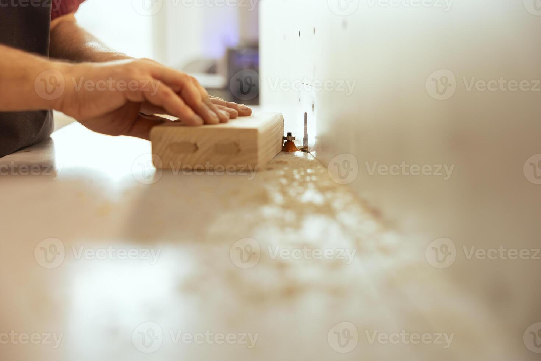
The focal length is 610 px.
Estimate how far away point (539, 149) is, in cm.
38.9
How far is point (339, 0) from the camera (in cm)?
59.4
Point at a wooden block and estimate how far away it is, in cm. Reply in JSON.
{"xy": [218, 143], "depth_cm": 57.6}
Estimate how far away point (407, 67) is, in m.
0.481
